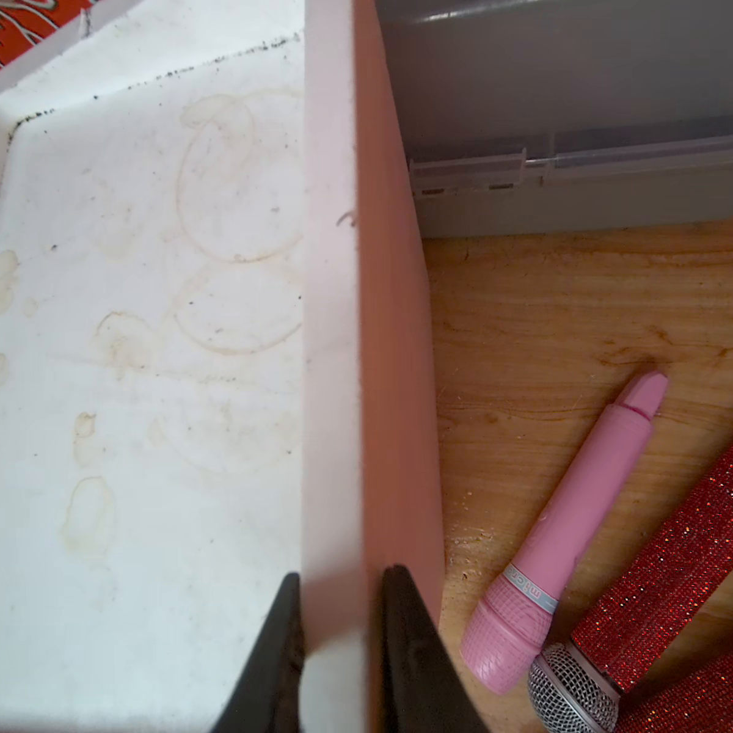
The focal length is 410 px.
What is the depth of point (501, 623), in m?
0.279
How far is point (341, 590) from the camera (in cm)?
7.9
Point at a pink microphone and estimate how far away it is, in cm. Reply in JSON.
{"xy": [510, 622], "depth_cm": 27.6}
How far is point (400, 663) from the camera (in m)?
0.070
